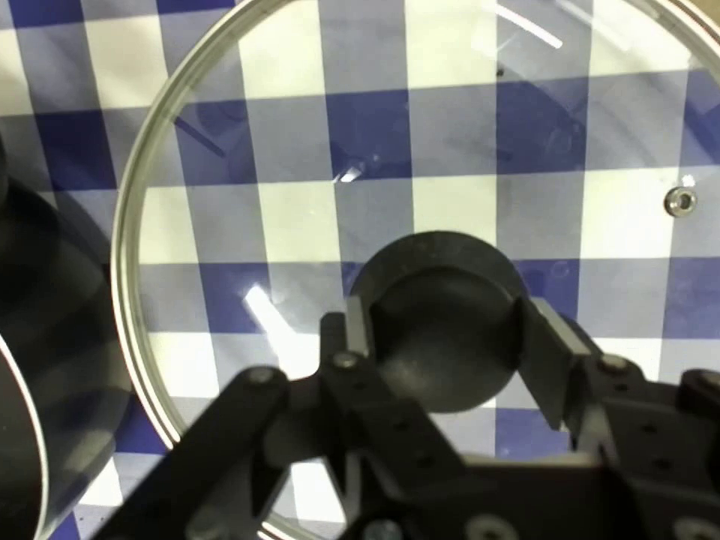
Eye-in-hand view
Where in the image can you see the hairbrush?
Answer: The camera can't see the hairbrush from here.
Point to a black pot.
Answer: <58, 315>
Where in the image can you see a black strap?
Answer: I can't tell, because I don't see any black strap.
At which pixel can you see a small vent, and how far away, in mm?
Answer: <680, 202>, 262mm
